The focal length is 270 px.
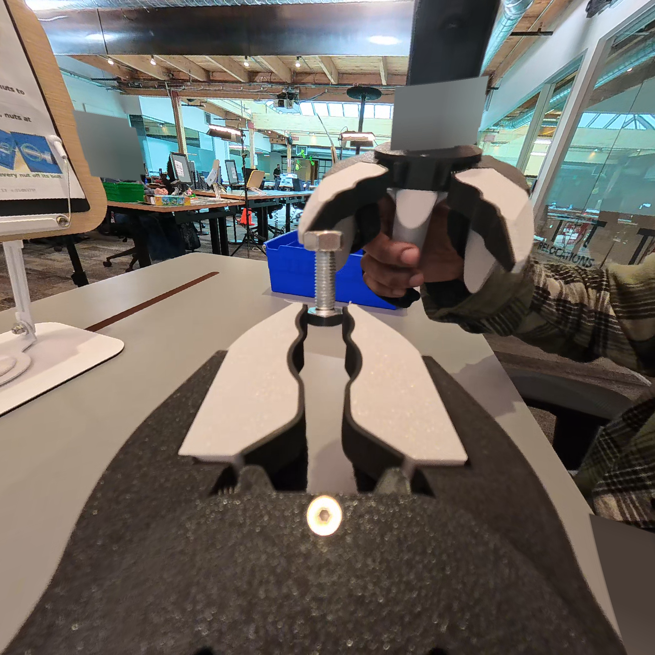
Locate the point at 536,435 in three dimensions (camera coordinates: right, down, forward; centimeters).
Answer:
(21.5, 11.2, 28.3)

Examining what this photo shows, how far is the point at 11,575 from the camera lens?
6.22 inches

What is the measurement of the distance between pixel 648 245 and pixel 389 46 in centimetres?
359.5

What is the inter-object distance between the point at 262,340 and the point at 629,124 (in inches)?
177.22

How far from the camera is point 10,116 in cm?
26.7

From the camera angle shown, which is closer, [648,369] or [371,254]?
[371,254]

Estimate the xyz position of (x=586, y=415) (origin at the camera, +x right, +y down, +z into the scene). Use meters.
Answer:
(0.372, 0.126, 0.394)

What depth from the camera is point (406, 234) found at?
0.21 m

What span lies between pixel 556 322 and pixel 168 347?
0.47m

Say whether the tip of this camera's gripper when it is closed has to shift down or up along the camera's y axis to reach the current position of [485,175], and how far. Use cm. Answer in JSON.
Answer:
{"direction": "up", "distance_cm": 7.6}

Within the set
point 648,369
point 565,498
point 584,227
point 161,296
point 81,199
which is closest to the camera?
point 565,498

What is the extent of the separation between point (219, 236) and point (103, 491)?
3.80 meters

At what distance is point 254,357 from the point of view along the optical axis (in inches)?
3.59

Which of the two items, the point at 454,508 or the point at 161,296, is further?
the point at 161,296

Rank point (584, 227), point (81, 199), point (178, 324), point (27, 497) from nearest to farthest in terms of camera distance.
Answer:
point (27, 497) → point (81, 199) → point (178, 324) → point (584, 227)

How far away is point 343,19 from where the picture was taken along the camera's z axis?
3297 millimetres

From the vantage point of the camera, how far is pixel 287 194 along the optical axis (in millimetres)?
4047

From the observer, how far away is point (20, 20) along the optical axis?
27.0 centimetres

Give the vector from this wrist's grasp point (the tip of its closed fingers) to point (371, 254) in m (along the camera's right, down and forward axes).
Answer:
(0.035, -0.048, 0.073)

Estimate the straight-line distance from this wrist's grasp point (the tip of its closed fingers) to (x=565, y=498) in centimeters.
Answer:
26.0

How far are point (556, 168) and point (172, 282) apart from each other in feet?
14.32

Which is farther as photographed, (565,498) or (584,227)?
(584,227)

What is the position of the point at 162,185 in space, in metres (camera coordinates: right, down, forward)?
(-1.945, -1.683, 3.246)

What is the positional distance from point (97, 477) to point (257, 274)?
545 mm

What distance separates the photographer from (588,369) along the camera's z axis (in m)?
1.82

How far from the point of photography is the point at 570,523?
0.680 feet

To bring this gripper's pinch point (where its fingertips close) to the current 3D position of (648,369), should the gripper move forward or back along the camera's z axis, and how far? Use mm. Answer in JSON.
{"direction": "forward", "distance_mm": 136}
